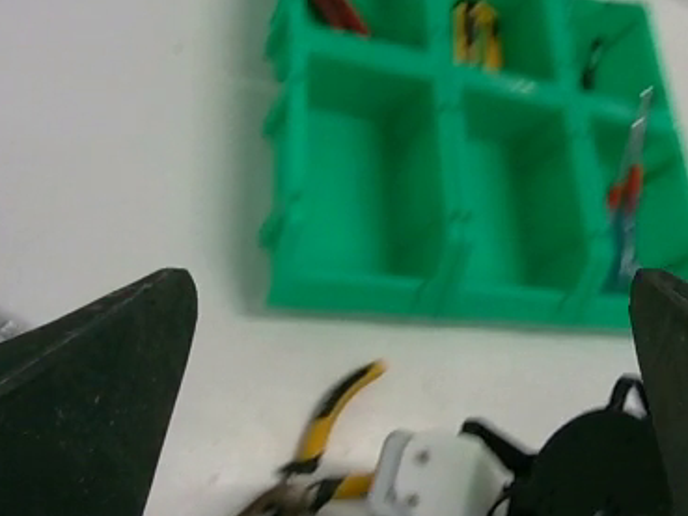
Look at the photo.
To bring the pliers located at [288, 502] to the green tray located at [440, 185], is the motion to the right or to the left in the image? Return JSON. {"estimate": "right"}
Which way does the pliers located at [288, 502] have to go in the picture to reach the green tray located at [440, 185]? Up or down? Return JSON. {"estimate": "up"}
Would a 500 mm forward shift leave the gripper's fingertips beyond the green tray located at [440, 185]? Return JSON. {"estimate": true}
